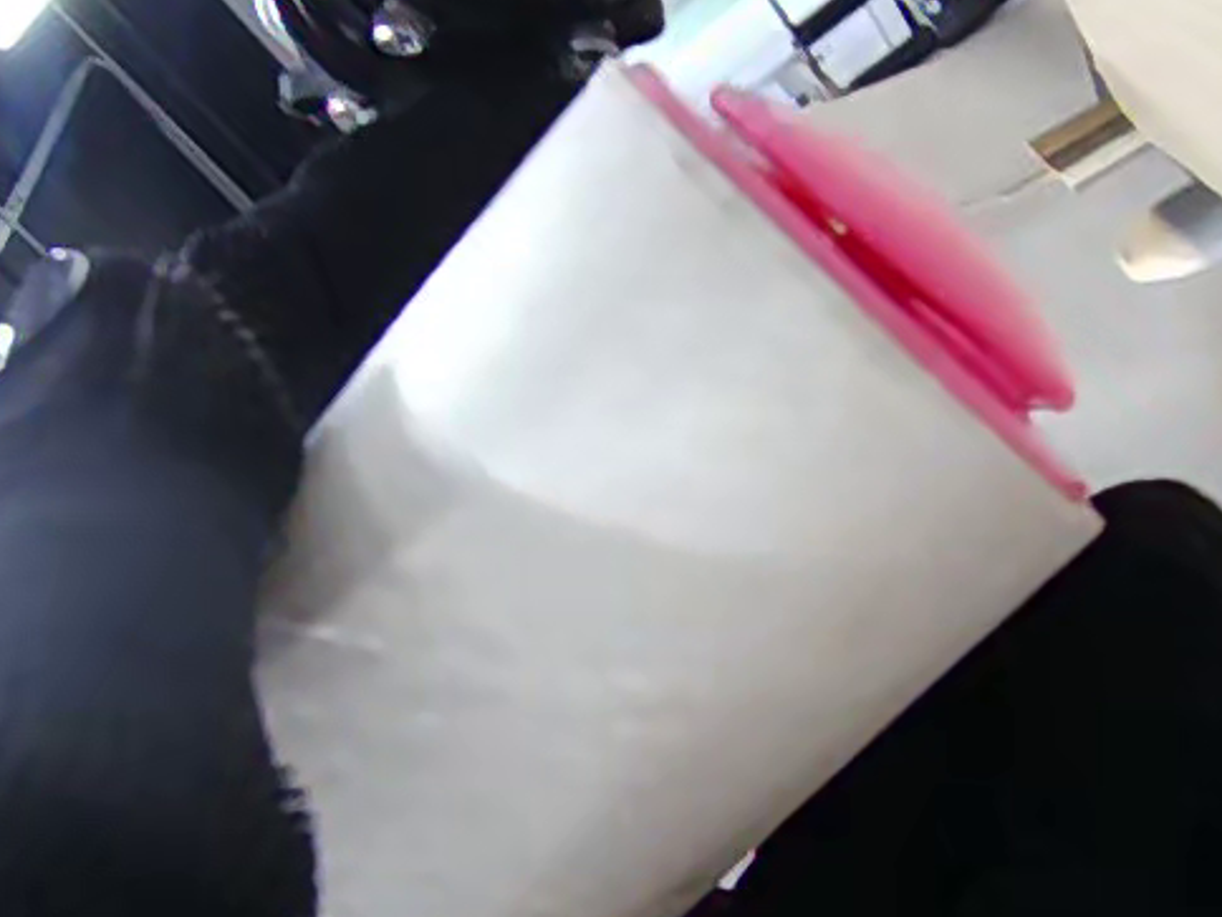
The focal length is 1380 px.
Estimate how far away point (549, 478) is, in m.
0.084
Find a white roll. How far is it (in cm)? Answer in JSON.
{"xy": [662, 524], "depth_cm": 8.4}
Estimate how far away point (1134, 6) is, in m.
0.717
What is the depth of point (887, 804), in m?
0.112
